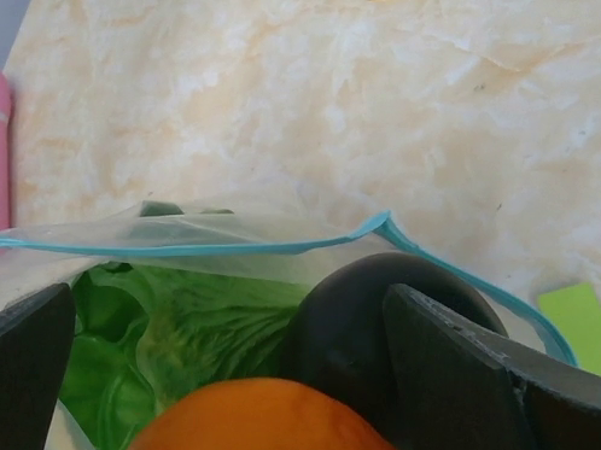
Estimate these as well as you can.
<question>If the hand sits mid-frame, which side of it, left or right, has more room to spare because of the green block at <570, 304>?
(A) right
(B) left</question>
<answer>B</answer>
<question>Which direction, left or right, do you sweep the green block at <570, 304> to get it closer to the gripper, as the camera sees it?
(A) left
(B) right</question>
<answer>A</answer>
<question>Would the orange at <257, 445> need a longer hook than the green block at <570, 304> to pull it in to the camera?
(A) yes
(B) no</question>
<answer>B</answer>
